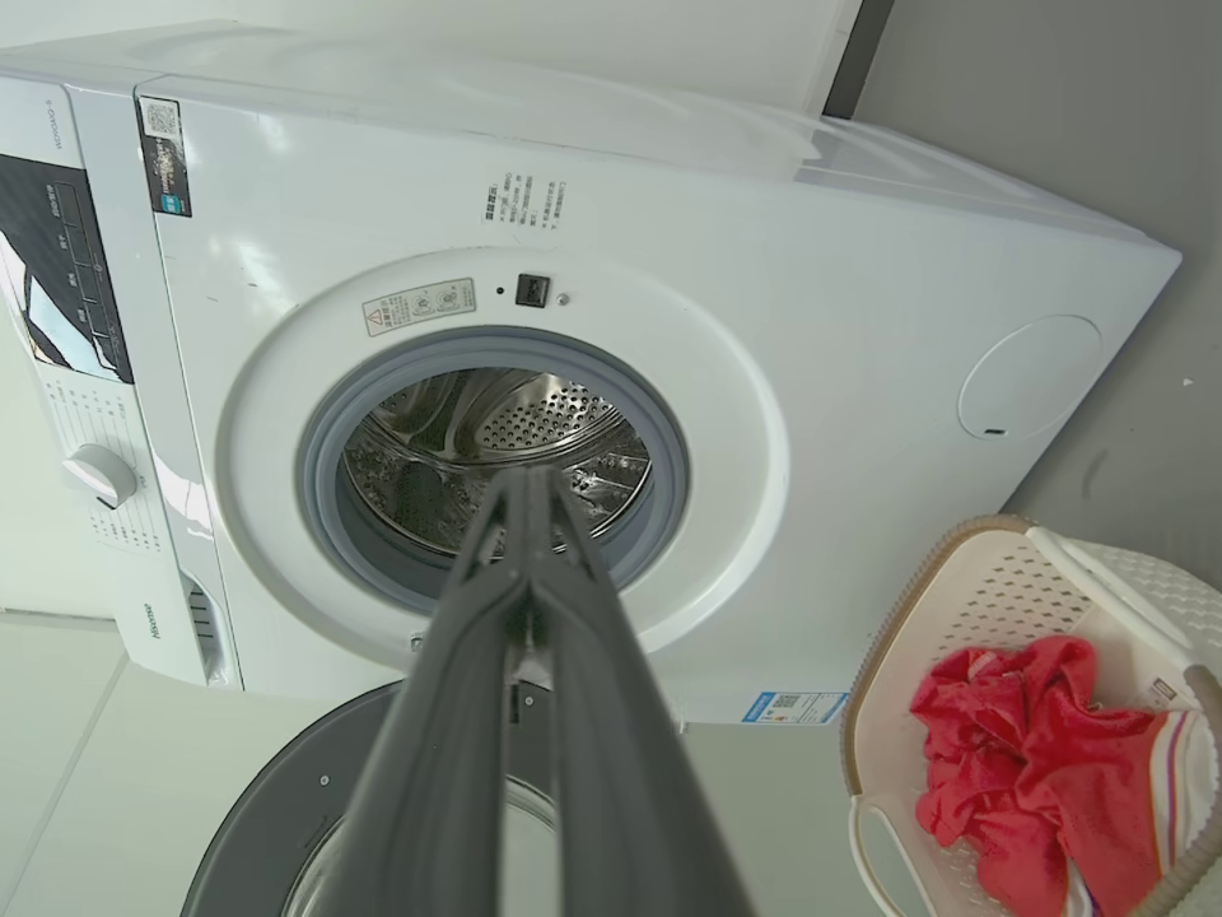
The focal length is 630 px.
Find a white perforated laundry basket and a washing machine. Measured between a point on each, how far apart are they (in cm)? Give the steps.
White perforated laundry basket: pixel (1013, 583), depth ≈ 48.3 cm
Washing machine: pixel (397, 265), depth ≈ 42.2 cm
Offset in the image plane ≈ 52.2 cm
Depth offset = 48.3 − 42.2 = 6.1 cm
Total distance = √(offset in the image plane² + depth offset²) = √(52.2² + 6.1²) = 52.6 cm
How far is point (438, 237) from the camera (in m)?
0.394
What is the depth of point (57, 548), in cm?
130.5
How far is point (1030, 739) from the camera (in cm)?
45.2
